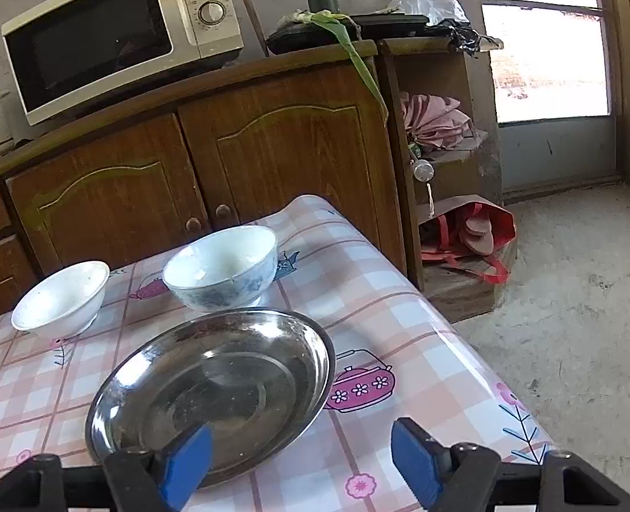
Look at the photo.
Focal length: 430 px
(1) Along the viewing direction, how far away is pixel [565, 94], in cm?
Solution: 157.1 cm
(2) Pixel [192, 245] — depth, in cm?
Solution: 48.1 cm
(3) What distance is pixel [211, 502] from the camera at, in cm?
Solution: 24.2 cm
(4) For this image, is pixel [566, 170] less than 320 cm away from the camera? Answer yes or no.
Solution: Yes
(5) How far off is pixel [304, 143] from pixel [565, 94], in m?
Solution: 1.470 m
